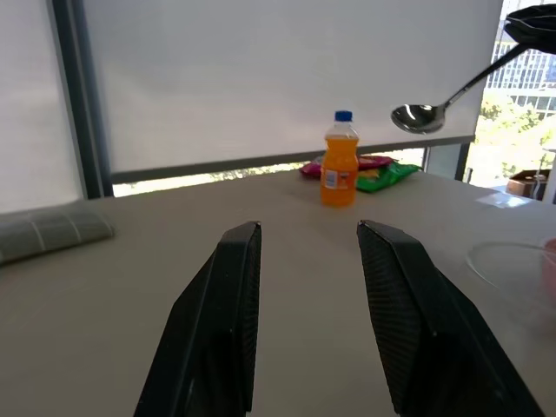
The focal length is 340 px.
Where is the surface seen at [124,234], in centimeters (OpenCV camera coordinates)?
(-21.6, 3.4, 48.0)

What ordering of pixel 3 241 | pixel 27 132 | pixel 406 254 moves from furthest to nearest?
pixel 27 132, pixel 3 241, pixel 406 254

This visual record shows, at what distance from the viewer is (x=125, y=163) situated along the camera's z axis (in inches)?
30.04

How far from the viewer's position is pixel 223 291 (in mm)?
66

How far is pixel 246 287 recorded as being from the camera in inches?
2.65

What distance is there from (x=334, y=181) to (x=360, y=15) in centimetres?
60.3

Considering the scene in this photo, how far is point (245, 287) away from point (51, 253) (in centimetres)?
45.6

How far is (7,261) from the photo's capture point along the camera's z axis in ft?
1.278

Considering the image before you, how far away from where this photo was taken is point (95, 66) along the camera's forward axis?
0.666 m

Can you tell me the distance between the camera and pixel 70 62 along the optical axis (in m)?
0.644

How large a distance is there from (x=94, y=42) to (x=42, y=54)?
93 mm

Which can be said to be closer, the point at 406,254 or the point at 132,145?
the point at 406,254

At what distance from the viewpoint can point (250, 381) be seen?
7.2 centimetres

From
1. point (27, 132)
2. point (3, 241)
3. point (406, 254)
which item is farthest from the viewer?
point (27, 132)

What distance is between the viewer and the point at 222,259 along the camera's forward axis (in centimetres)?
7.4

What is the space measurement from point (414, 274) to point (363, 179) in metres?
0.625

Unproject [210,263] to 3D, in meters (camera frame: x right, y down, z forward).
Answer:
(-0.015, 0.011, 0.074)

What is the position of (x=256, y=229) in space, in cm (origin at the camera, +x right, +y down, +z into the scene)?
(-0.6, 0.5, 9.0)

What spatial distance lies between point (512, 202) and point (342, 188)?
317mm

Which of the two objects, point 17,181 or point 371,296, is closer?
point 371,296

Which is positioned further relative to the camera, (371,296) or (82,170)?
(82,170)

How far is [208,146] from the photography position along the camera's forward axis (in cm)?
83.6

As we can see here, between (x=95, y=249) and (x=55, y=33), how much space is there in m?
0.447
